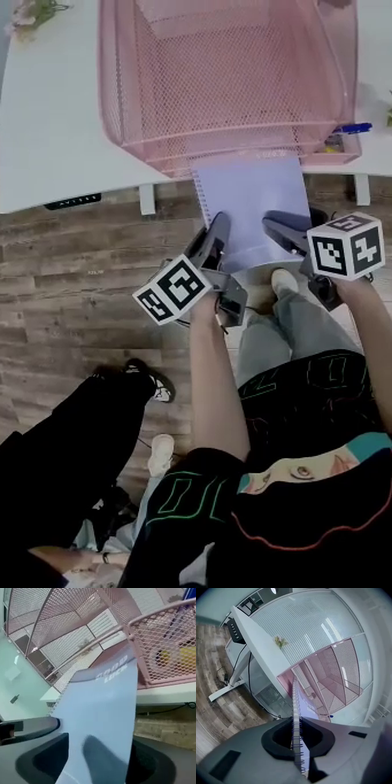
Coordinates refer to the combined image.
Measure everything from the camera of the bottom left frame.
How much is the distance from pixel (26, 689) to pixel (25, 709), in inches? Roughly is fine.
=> 16 in
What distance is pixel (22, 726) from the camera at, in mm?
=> 111 mm
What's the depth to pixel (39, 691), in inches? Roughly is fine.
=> 70 in
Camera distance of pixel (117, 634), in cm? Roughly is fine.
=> 63 cm
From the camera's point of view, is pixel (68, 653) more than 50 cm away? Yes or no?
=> Yes
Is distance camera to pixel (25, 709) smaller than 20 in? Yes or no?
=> No
